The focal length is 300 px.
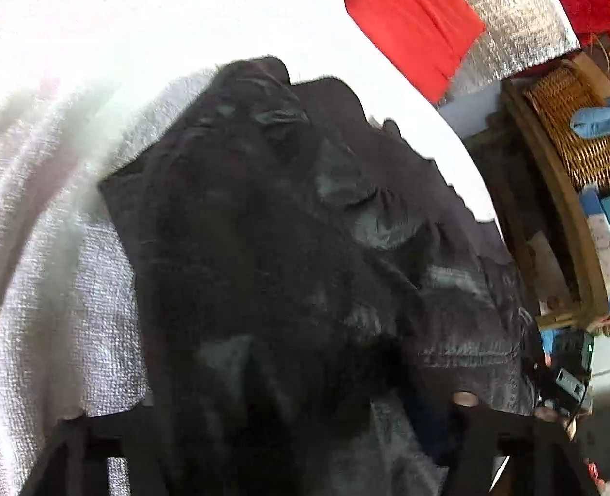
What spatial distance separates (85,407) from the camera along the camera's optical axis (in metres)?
0.096

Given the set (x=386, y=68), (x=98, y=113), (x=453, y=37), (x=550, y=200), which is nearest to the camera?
(x=98, y=113)

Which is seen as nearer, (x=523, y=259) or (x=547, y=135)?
(x=547, y=135)

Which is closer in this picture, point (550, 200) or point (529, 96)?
point (529, 96)

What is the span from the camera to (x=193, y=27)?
0.645 ft

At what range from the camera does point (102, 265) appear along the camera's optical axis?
0.414ft

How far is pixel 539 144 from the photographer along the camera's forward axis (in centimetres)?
67.2

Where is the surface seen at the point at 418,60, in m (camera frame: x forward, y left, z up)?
(0.573, -0.267, 0.450)

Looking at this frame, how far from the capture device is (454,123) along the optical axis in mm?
1002

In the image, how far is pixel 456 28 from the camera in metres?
0.564

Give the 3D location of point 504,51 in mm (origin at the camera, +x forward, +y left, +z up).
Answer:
(644, -638, 649)

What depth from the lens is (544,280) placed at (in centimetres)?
81.0

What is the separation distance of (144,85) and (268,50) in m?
0.138

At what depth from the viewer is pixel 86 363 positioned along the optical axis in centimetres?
10.5

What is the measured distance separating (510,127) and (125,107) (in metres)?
1.235

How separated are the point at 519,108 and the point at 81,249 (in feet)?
3.755
